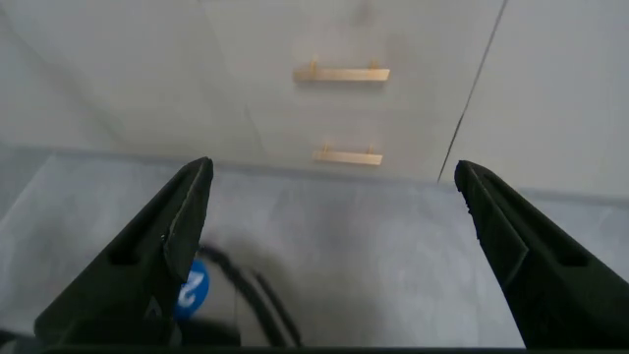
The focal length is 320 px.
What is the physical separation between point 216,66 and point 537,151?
2.051 ft

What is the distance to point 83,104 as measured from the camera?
2.530 feet

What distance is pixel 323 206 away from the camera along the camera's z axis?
32.79 inches

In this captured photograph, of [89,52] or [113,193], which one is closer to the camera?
[89,52]

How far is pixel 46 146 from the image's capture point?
1039 millimetres

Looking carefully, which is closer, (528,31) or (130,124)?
(528,31)

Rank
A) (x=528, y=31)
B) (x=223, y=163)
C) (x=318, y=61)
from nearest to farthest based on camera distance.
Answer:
1. (x=528, y=31)
2. (x=318, y=61)
3. (x=223, y=163)

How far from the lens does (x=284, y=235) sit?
0.814m

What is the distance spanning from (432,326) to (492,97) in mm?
469

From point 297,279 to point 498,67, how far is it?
0.587 metres

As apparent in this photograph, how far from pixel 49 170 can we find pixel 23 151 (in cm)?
8.8

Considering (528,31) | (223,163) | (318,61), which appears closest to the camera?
(528,31)

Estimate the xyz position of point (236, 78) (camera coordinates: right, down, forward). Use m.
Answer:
(-0.140, -0.179, 0.589)

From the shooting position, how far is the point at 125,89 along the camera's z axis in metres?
0.688

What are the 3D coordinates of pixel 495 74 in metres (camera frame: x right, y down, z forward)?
(0.276, -0.153, 0.479)

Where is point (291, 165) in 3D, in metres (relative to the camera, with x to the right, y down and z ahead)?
(-0.056, -0.026, 0.843)

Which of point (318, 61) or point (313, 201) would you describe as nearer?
point (318, 61)

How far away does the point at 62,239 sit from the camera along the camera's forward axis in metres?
0.911

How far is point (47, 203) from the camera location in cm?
98.4

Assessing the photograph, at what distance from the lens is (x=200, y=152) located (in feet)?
2.861

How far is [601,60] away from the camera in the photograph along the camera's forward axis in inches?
16.98

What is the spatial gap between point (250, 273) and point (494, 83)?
64.6 cm

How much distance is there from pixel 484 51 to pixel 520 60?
55 millimetres
